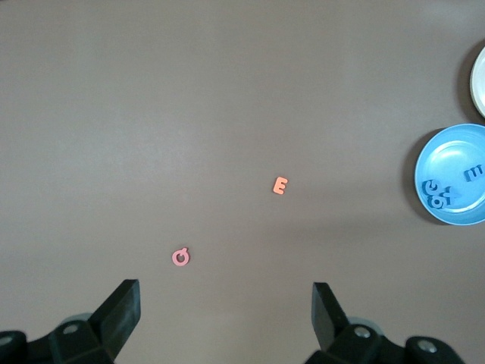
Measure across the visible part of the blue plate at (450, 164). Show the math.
True size ≈ 18.6 cm
Edge pixels: (449, 127), (449, 223)
Apparent size = 223 − 127 = 96 px
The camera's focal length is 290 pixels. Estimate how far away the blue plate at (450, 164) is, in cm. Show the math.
Depth = focal length × true size ÷ apparent size = 290 × 18.6 ÷ 96 = 56.2 cm
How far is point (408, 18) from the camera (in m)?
0.571
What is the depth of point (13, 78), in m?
0.567
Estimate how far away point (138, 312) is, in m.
0.150
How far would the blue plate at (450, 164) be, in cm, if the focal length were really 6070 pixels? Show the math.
Depth = focal length × true size ÷ apparent size = 6070 × 18.6 ÷ 96 = 1176.1 cm
